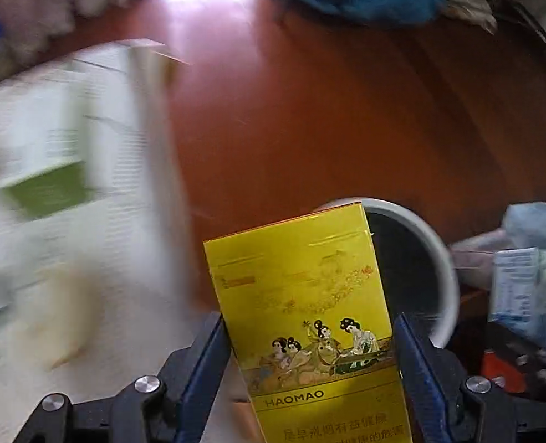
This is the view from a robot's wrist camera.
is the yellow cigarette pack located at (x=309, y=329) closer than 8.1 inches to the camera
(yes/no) Yes.
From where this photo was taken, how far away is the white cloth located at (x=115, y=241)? Approx. 226 millimeters.
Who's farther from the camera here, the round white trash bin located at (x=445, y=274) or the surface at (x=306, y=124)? The surface at (x=306, y=124).
